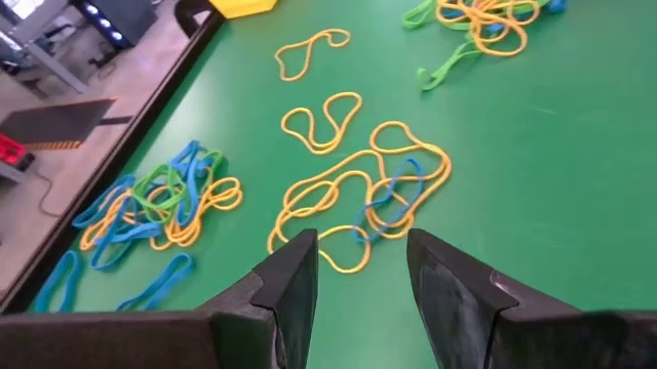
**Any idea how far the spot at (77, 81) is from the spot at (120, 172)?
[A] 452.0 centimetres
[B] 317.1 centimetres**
[B]

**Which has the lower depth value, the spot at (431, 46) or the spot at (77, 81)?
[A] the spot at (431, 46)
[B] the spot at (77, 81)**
[A]

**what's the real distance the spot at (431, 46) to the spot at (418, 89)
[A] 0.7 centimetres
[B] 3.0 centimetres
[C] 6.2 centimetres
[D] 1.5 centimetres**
[C]

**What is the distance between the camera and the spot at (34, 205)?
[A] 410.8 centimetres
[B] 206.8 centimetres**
[B]

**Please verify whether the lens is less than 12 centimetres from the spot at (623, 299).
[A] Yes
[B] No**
[B]

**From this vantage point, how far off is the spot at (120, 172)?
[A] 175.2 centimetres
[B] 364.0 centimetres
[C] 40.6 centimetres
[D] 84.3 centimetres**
[C]

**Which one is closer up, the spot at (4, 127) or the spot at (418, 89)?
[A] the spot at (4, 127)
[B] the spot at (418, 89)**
[B]

